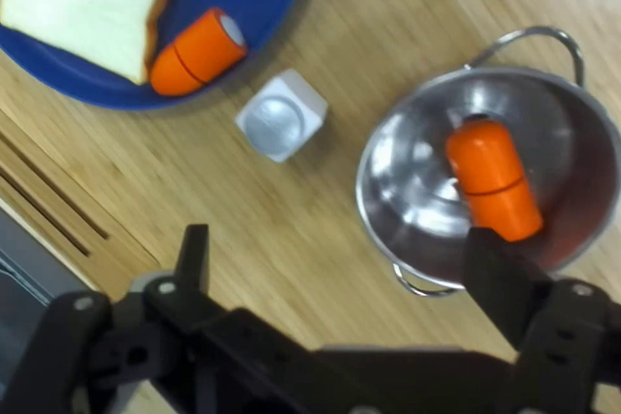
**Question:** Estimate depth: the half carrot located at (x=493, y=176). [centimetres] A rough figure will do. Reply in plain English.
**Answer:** Estimated at 25 centimeters.

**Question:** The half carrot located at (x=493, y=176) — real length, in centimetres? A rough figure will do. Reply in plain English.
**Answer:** It's 7 centimeters long.

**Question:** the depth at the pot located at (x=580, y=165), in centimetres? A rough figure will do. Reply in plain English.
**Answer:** Estimated at 25 centimeters.

